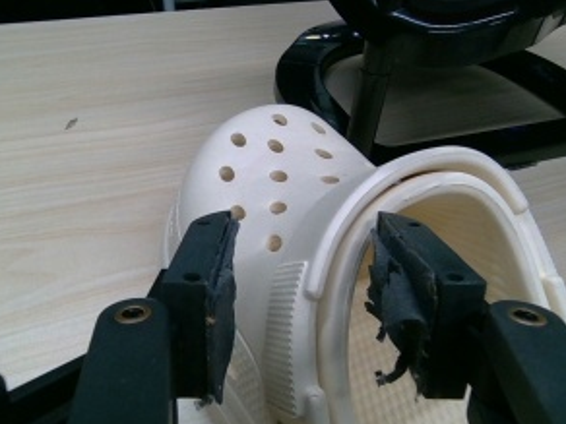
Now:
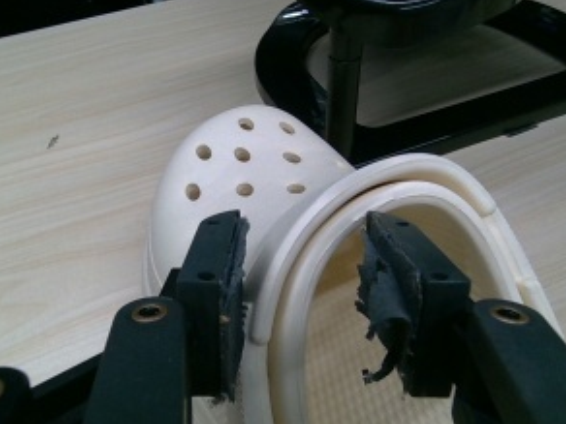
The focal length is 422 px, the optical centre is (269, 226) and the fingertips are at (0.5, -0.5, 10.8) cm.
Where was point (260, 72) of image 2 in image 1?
[280, 84]
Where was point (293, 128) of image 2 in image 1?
[324, 130]
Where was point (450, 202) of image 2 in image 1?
[488, 194]
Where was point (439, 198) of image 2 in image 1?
[478, 190]
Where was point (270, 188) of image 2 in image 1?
[304, 177]
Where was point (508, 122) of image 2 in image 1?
[512, 157]
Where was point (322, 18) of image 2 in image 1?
[356, 34]
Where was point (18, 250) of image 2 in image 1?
[30, 221]
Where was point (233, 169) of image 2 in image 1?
[267, 157]
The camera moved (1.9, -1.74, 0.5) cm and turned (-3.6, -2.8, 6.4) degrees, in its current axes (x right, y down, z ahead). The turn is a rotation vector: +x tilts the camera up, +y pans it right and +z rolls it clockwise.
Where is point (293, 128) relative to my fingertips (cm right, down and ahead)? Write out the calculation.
In image 1: (324, 130)
Lens distortion: small
With the camera's turn undone = (324, 130) rotated by (3.6, 2.8, -6.4) degrees = (333, 94)
Disparity in x = 333 - 293 = 40 px
Pixels from centre = 333 - 269 = 64 px
Depth = (focal length × move right - pixels from centre × move ahead) / disparity = (422 × 1.9 - 64 × 0.5) / 40 = (801.8 - 32) / 40 = 769.8 / 40 = 19.2 cm
Right of the camera = (x - centre x) × depth / focal length = (293 - 269) × 19.2 / 422 = 1.1 cm
Down from the camera = (y - centre y) × depth / focal length = (128 - 226) × 19.2 / 422 = -4.5 cm
From the fingertips = (right, down, depth) - fingertips = (1.1, -4.5, 19.2) - (0.5, -0.5, 10.8) = (0.6, -4.0, 8.4) cm
Is that point where the fingertips would close? no
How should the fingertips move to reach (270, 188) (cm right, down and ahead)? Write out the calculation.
In image 1: (304, 177)
Lens distortion: small
With the camera's turn undone = (304, 177) rotated by (3.6, 2.8, -6.4) degrees = (318, 145)
Disparity in x = 318 - 270 = 48 px
Pixels from centre = 318 - 269 = 49 px
Depth = (focal length × move right - pixels from centre × move ahead) / disparity = (422 × 1.9 - 49 × 0.5) / 48 = (801.8 - 24.5) / 48 = 777.3 / 48 = 16.2 cm
Right of the camera = (x - centre x) × depth / focal length = (270 - 269) × 16.2 / 422 = 0.0 cm
Down from the camera = (y - centre y) × depth / focal length = (188 - 226) × 16.2 / 422 = -1.5 cm
From the fingertips = (right, down, depth) - fingertips = (0.0, -1.5, 16.2) - (0.5, -0.5, 10.8) = (-0.5, -1.0, 5.4) cm
Is that point where the fingertips would close? no
